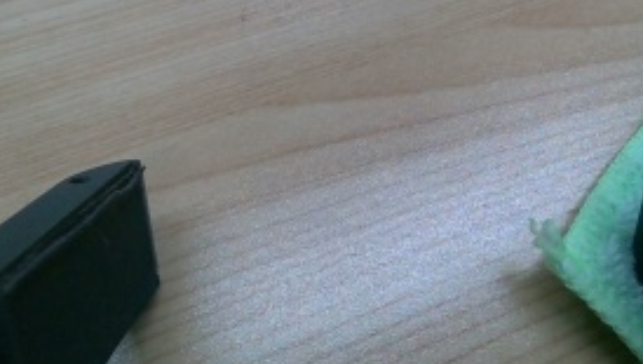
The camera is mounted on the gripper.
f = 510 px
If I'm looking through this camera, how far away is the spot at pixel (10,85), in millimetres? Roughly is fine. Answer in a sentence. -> The depth is 121 mm.
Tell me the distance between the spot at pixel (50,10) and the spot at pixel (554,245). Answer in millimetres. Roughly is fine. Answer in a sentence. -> I get 128 mm.
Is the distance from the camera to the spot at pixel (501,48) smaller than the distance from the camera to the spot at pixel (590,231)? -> no
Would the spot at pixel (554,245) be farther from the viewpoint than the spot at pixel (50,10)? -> no
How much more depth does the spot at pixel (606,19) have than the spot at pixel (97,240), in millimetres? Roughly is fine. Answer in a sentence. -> The spot at pixel (606,19) sits 47 mm further back.
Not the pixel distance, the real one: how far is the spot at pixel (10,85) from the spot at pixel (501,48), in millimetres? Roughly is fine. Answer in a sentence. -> I'd say 113 mm.
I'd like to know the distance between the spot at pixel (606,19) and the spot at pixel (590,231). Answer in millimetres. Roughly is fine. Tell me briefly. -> roughly 62 mm
